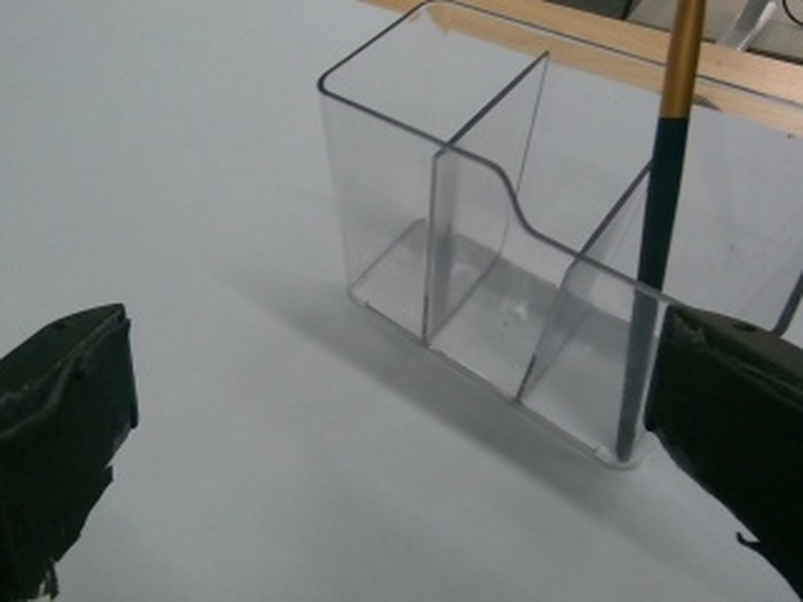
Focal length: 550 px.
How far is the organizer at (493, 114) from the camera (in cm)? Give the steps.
Physical span: about 12.4 cm
Opposite edges: (331, 173), (793, 310)
Span in the image = sqrt((793 - 331)^2 + (310 - 173)^2) = 482 px
Depth = focal length * physical span / span in the image = 550 * 12.4 / 482 = 14.1 cm
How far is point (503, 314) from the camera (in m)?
0.165
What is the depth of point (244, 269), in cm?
25.3
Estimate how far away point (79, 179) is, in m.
0.302
